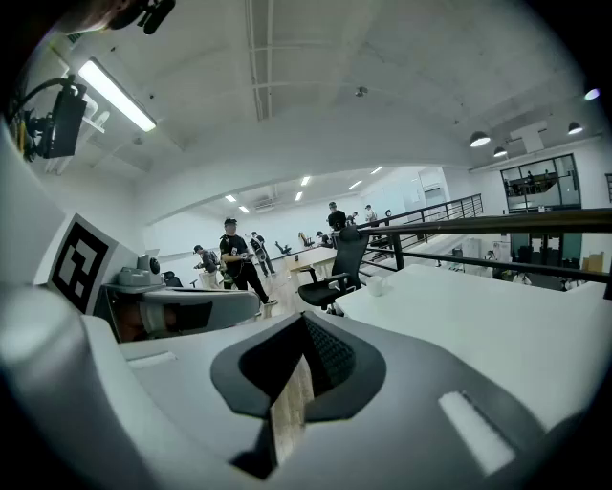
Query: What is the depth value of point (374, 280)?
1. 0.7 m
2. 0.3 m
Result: 1
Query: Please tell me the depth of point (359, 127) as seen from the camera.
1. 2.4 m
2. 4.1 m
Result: 1
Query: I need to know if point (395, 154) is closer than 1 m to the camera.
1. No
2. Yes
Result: 1
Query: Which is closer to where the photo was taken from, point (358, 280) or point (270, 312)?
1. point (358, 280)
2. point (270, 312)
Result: 1
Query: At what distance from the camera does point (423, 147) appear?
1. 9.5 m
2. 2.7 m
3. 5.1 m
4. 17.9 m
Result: 2
